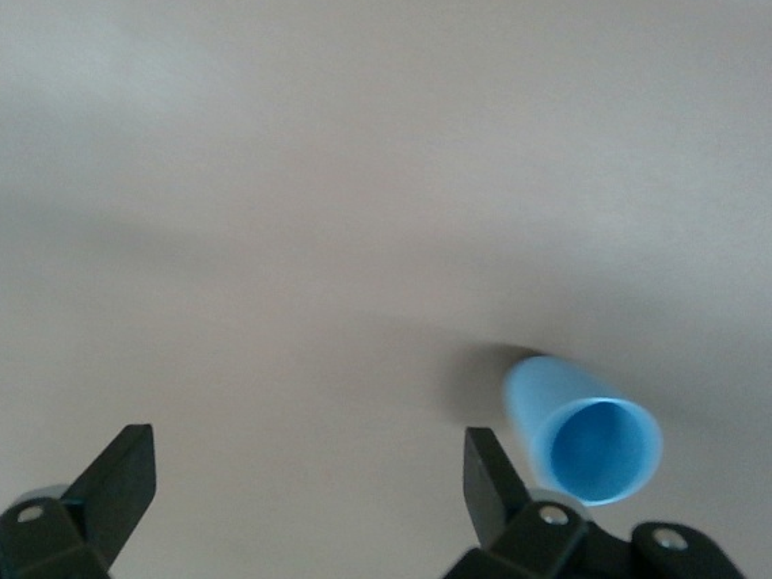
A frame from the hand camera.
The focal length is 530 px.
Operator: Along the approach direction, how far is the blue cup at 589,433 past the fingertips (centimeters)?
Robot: 21.6 cm or so.
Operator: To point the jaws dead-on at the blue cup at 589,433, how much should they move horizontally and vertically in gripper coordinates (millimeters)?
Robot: To line the gripper up with the blue cup at 589,433 in its own frame, it should move 193 mm to the right and 86 mm down.
